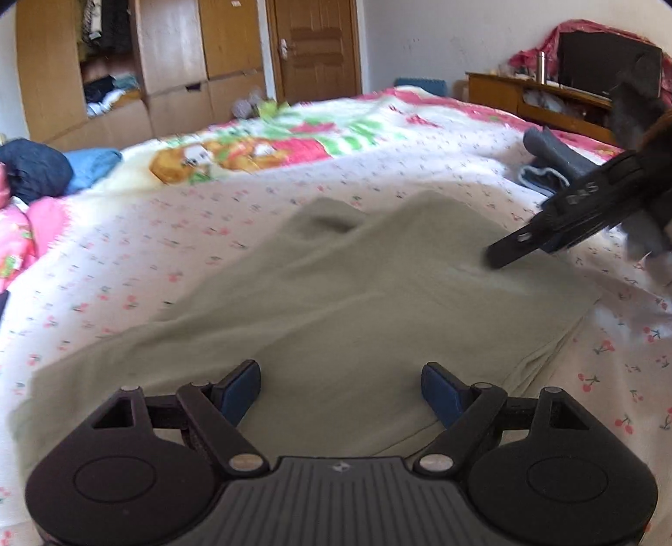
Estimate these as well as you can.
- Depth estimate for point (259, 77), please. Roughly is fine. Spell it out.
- seventy-six inches
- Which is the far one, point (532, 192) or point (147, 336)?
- point (532, 192)
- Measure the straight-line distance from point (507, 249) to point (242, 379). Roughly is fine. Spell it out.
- eight inches
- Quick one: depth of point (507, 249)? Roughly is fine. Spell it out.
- eight inches
